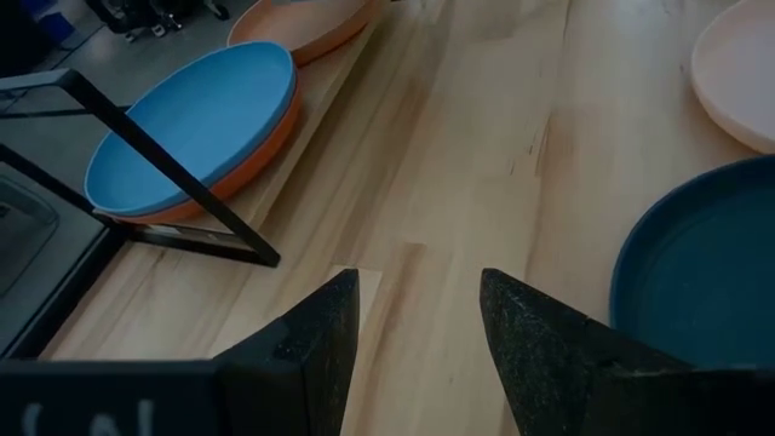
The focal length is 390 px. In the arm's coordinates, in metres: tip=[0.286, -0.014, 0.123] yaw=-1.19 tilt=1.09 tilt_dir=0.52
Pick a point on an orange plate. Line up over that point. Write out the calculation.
Orange plate: pixel (262, 153)
Going straight down, the gripper lands at: (479, 416)
Error right in the picture ~ -0.122 m
Error up in the picture ~ 0.168 m
Picture right, in the arm's axes = (cos(yaw), sin(yaw)) = (cos(-1.19), sin(-1.19)) = (0.372, -0.928)
Picture up, in the arm's axes = (-sin(yaw), cos(yaw)) = (0.928, 0.372)
Move = error right * picture right + error up * picture up = -0.122 * (0.372, -0.928) + 0.168 * (0.928, 0.372) = (0.111, 0.176) m
New position = tip + move = (0.286, -0.014) + (0.111, 0.176) = (0.397, 0.162) m
Distance to move = sqrt(0.111**2 + 0.176**2) = 0.208 m
Lined up before moving (within 0.02 m)? 0.208 >= 0.02, so no
